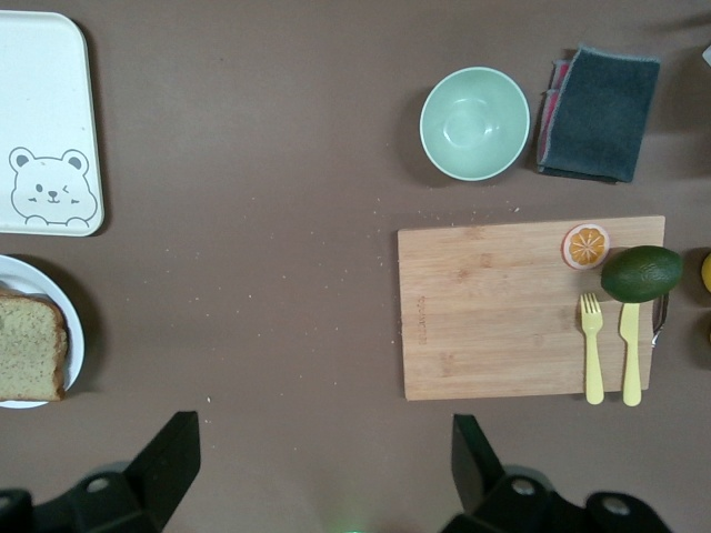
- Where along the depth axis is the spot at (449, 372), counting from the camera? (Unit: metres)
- 0.581 m
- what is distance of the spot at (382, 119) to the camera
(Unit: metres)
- 0.523 m
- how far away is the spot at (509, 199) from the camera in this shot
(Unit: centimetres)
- 53.7 cm
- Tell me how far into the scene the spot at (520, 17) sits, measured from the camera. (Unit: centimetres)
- 49.1 cm
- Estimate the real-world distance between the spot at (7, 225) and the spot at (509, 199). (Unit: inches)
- 26.2 in
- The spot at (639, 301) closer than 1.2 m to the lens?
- yes
